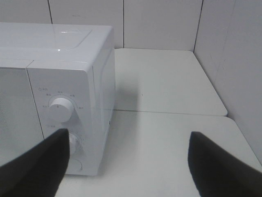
Estimate the straight-line distance from the gripper tips to the knobs at (60, 108). Round it.
approx. 23 centimeters
